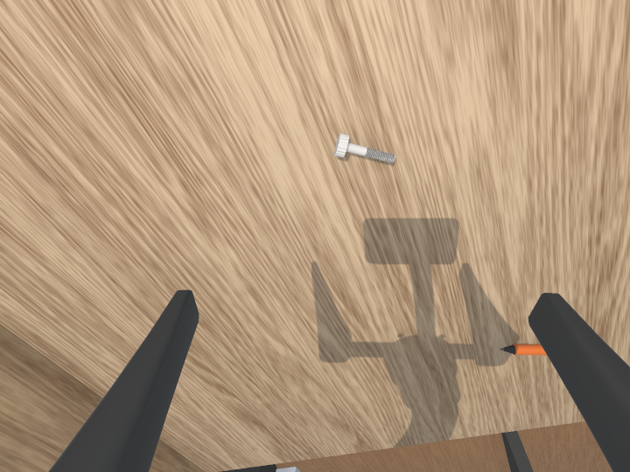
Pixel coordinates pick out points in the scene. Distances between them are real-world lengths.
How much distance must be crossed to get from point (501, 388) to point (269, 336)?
266 mm

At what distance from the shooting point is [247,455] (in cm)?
52.8

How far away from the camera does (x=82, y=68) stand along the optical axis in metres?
0.216

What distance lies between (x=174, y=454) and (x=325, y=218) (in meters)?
0.471

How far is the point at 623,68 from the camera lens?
203 mm

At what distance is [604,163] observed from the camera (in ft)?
0.776

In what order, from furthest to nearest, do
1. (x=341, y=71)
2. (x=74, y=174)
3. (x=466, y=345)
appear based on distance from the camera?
(x=466, y=345)
(x=74, y=174)
(x=341, y=71)

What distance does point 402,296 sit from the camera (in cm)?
31.8

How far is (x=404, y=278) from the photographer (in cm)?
30.5

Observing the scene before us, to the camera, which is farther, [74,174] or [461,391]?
[461,391]

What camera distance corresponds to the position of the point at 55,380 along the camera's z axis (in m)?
0.400

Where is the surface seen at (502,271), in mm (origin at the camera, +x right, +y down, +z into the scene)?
(157, 30, 296)

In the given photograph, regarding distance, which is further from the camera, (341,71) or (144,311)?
(144,311)

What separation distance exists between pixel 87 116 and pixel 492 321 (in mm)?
367

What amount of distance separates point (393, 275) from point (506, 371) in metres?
0.191

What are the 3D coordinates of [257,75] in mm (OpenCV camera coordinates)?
(-35, -97, 214)

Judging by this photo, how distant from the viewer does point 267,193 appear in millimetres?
262
